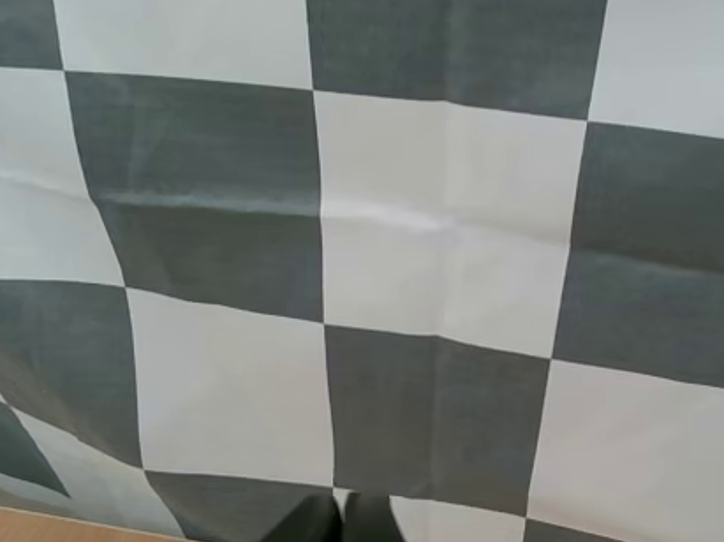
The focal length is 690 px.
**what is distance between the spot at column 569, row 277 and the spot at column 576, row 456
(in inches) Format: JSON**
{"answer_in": 5.6}

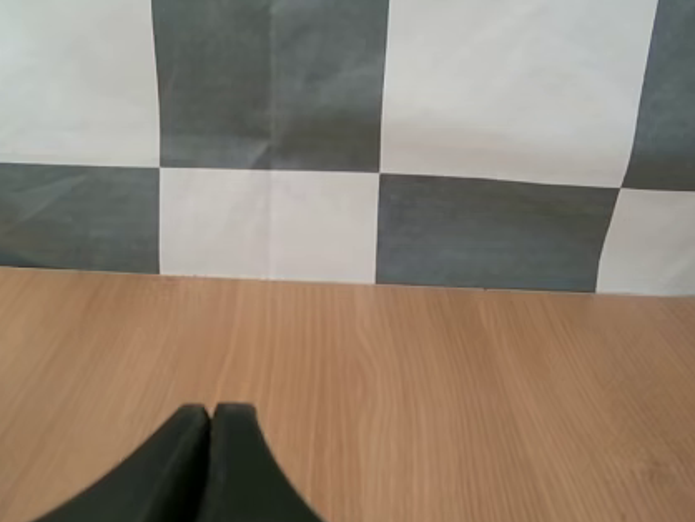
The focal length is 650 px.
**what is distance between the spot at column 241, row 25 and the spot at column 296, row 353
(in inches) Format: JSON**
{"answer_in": 8.5}

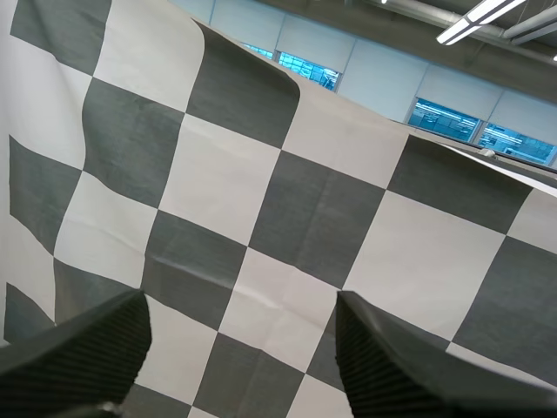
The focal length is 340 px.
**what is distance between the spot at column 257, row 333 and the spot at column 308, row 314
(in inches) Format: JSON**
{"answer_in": 3.7}

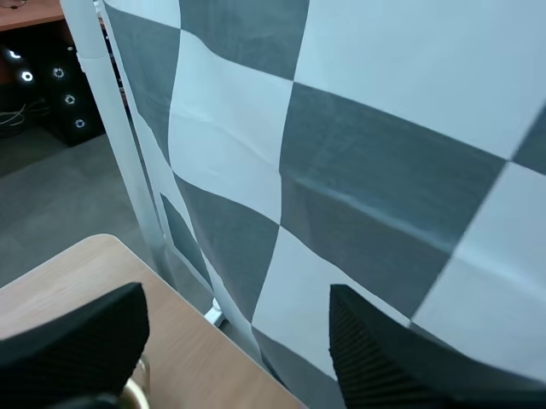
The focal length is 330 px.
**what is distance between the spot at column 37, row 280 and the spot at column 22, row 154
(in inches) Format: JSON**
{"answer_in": 61.9}

